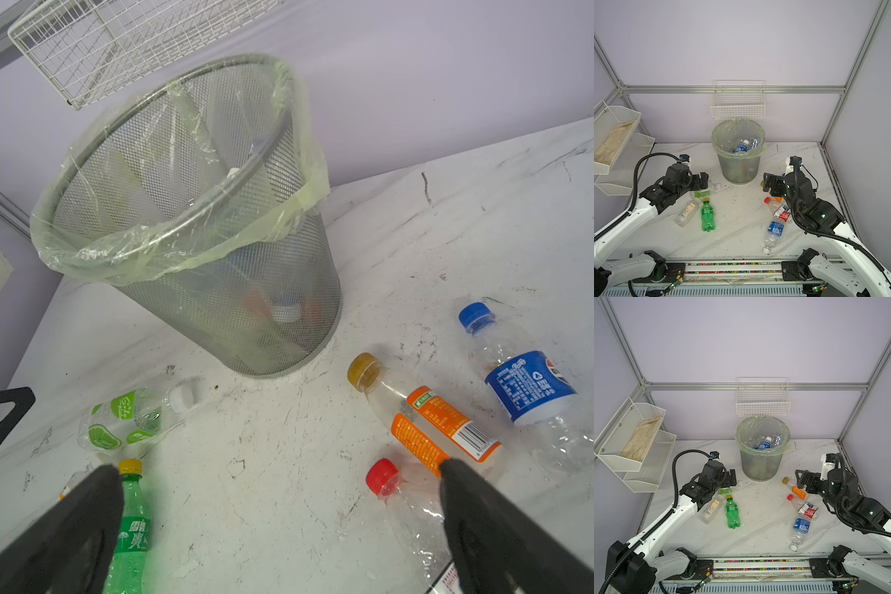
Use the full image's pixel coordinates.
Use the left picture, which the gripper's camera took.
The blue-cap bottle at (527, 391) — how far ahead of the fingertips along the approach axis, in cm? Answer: 15.8 centimeters.
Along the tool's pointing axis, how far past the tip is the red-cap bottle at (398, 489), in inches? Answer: 5.4 inches.
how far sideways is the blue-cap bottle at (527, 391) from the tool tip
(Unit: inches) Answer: Right 8.8 inches.
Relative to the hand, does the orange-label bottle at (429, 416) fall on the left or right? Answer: Right.
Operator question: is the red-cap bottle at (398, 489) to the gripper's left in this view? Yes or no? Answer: No.
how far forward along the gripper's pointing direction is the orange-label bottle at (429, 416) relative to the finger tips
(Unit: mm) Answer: 162 millimeters.
